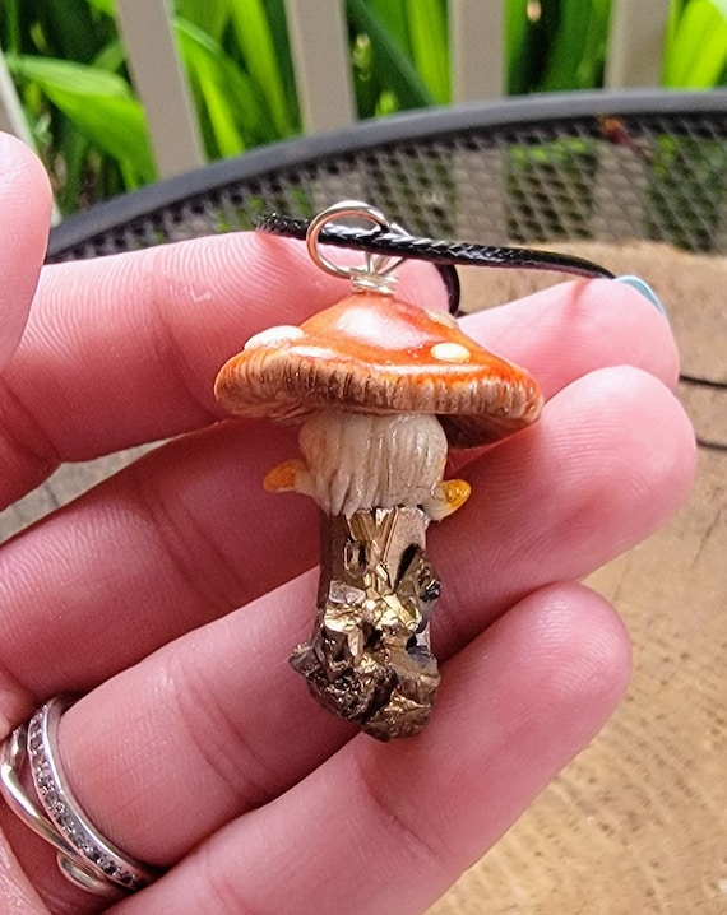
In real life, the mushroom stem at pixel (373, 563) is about 3.0 centimeters long.
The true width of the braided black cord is 0.2 centimeters.
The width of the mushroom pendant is 2.6 centimeters.
